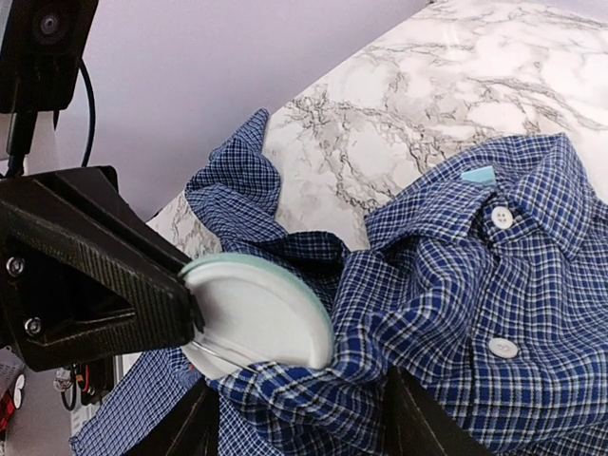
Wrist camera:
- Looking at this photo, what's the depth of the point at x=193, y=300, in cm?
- Around 7.2cm
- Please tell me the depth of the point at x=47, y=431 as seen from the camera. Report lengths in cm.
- Around 32.4cm
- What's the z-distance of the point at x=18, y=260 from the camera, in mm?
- Around 75mm
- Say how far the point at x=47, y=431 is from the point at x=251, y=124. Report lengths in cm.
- Around 55.9cm
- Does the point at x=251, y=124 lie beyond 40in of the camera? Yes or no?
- No
